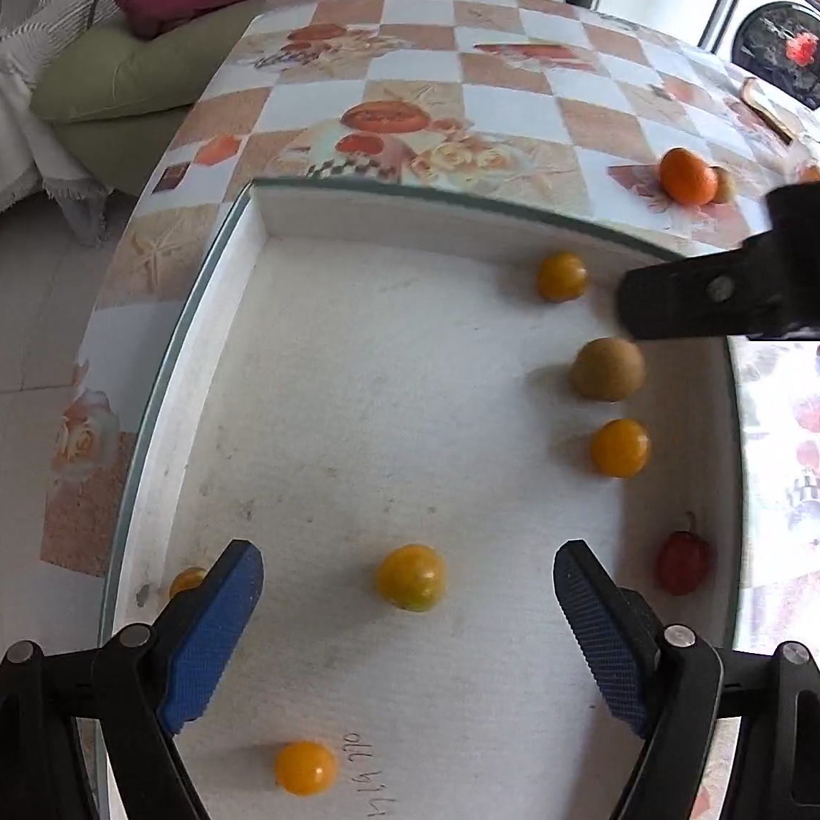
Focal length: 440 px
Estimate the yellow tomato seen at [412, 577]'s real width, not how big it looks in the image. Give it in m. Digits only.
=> 0.021
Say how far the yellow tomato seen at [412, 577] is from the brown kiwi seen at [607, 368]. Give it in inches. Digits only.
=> 4.0
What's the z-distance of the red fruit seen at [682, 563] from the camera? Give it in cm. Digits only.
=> 13.2
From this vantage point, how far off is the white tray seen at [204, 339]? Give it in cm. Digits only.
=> 15.4
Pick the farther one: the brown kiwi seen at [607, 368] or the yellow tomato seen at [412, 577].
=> brown kiwi
